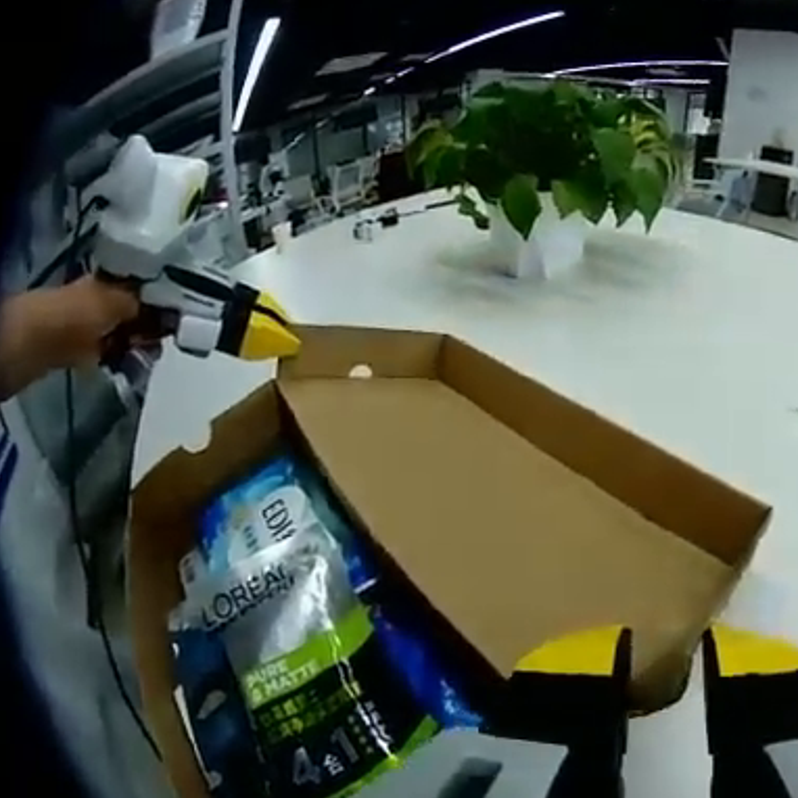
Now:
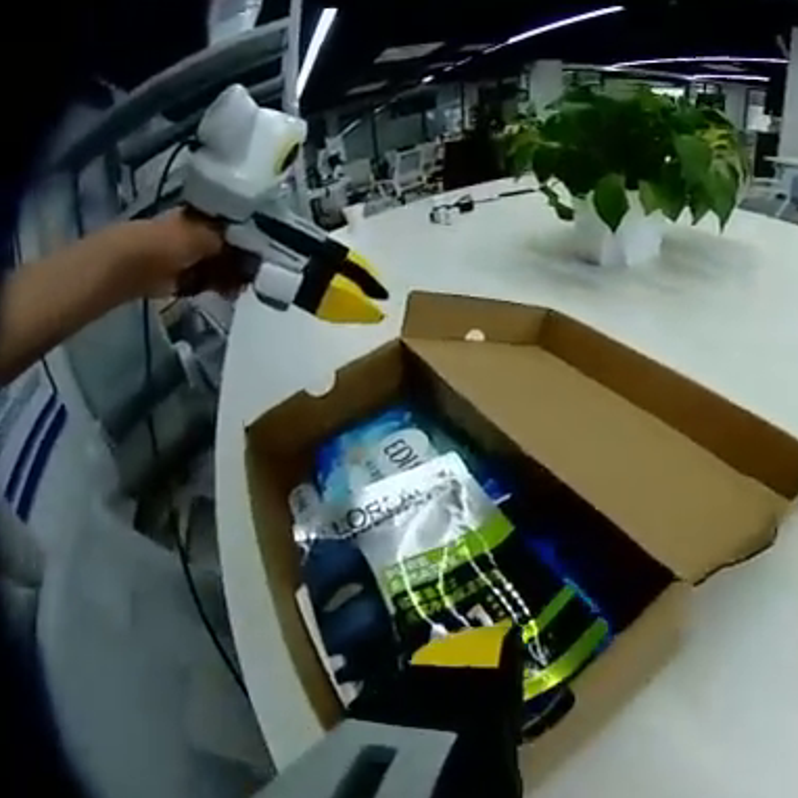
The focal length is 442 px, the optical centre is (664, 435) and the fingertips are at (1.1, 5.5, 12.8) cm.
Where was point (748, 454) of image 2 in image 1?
[675, 507]
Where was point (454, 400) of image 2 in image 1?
[319, 458]
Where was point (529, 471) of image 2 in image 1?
[383, 556]
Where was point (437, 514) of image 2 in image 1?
[300, 604]
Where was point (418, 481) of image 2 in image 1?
[283, 559]
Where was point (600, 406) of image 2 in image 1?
[496, 452]
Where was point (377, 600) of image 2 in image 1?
[241, 711]
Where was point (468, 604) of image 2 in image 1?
[330, 725]
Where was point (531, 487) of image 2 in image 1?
[394, 574]
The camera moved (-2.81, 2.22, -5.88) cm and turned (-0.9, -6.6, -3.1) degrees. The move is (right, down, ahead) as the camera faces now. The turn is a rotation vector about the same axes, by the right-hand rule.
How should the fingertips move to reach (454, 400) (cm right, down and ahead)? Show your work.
Match in image 1: (319, 458)
Lens distortion: too large to triangulate
Estimated depth ≈ 25.5 cm
Right of the camera ≈ -13.2 cm
Down from the camera ≈ -2.2 cm
Offset = (right, down, depth) - fingertips = (-13.2, -2.2, 25.5) - (1.1, 5.5, 12.8) = (-14.3, -7.7, 12.7) cm
Would closing now pinch that exact spot? no
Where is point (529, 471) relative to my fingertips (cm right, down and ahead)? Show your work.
Match in image 1: (383, 556)
Lens distortion: too large to triangulate
Estimated depth ≈ 21.9 cm
Right of the camera ≈ -6.9 cm
Down from the camera ≈ 1.8 cm
Offset = (right, down, depth) - fingertips = (-6.9, 1.8, 21.9) - (1.1, 5.5, 12.8) = (-8.0, -3.7, 9.1) cm
Would closing now pinch that exact spot? no
